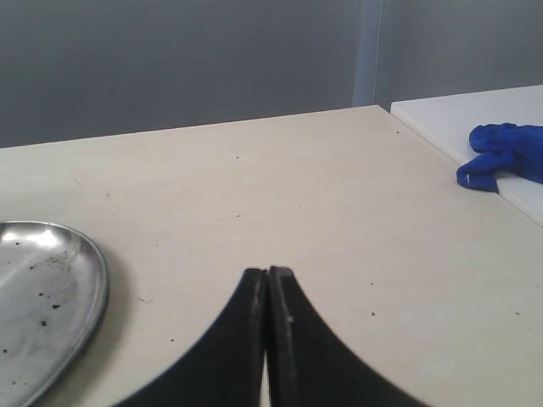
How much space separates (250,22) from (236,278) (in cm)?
70.3

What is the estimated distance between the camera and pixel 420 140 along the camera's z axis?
0.604 m

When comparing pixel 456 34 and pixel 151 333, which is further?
pixel 456 34

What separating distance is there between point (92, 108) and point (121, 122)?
0.065 m

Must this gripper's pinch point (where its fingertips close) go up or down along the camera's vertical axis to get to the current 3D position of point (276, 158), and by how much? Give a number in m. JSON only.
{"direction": "up", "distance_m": 0.069}

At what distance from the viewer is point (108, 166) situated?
1.848 feet

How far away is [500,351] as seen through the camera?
310 millimetres

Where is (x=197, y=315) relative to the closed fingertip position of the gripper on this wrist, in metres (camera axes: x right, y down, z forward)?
(-0.060, 0.075, 0.227)

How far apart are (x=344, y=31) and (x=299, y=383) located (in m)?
1.019

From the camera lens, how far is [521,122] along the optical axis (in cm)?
62.1

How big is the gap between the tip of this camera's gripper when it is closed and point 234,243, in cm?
30.4

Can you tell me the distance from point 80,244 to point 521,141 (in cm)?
48.6

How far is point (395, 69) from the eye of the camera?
102.7 centimetres

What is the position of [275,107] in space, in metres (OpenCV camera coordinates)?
(0.013, -0.197, 1.044)

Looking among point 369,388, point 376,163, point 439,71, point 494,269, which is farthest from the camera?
point 439,71

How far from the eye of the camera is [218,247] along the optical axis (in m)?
0.418

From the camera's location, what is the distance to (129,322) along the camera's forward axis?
34.2 cm

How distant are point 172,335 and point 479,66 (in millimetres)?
1052

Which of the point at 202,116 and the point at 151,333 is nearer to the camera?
the point at 151,333

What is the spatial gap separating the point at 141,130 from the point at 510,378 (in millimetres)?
874

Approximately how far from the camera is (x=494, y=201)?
470mm

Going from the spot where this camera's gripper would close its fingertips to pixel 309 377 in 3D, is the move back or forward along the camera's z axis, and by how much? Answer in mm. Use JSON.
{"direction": "back", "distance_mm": 54}

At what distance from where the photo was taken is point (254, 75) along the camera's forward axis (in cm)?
98.9

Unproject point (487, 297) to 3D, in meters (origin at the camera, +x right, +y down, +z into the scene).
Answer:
(0.182, 0.093, 0.354)

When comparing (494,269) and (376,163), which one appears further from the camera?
(376,163)

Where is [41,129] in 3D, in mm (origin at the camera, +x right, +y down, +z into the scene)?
(-497, -123, 919)

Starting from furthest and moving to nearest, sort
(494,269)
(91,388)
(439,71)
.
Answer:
(439,71)
(494,269)
(91,388)
